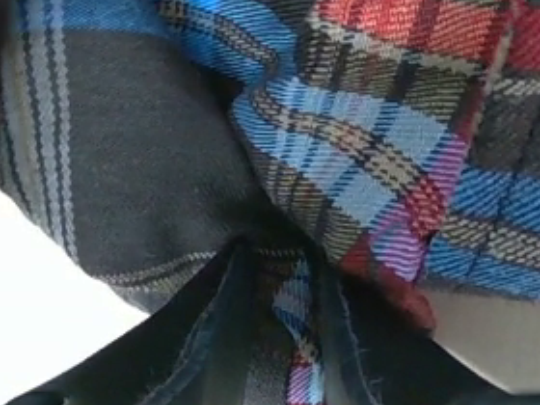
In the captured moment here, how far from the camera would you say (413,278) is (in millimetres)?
110

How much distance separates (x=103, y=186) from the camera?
0.456 feet

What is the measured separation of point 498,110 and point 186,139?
0.193ft

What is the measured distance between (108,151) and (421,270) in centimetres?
6.0

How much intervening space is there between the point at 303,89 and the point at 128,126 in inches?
1.57

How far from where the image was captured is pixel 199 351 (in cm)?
9.8

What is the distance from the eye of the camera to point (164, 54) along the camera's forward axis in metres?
0.13

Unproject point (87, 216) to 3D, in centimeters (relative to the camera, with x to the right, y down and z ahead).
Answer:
(-3.3, 0.3, 14.3)

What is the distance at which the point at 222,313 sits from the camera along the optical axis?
4.61 inches

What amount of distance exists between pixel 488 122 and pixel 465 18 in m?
0.01

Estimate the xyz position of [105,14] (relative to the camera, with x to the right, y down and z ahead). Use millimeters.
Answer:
(-28, -32, 131)

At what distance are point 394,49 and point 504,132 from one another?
1.7 centimetres

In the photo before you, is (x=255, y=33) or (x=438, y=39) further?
(x=255, y=33)

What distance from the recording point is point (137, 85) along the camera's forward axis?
0.13 meters

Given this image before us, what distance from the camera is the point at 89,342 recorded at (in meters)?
0.27

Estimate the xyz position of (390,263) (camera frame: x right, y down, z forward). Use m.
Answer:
(0.018, 0.009, 0.110)

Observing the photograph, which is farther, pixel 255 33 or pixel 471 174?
pixel 255 33

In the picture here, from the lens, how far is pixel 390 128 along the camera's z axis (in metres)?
0.10

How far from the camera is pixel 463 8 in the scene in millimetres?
89

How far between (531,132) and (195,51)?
2.47 inches
